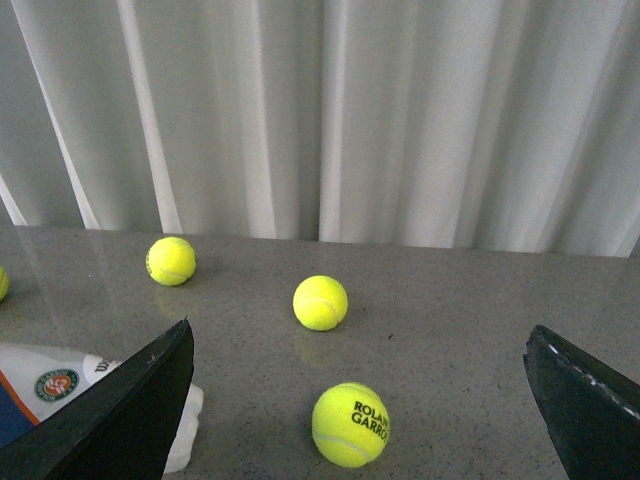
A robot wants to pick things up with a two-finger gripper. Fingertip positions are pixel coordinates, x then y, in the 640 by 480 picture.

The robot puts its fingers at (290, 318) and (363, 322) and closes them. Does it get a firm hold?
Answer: No

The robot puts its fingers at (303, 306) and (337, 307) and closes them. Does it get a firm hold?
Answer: No

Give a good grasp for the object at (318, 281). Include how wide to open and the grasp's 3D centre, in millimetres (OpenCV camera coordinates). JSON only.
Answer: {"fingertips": [[290, 312], [351, 298]], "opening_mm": 82, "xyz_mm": [2, 75, 492]}

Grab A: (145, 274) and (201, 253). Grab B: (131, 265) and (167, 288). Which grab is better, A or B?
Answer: A

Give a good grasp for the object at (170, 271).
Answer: [[143, 274], [199, 252]]

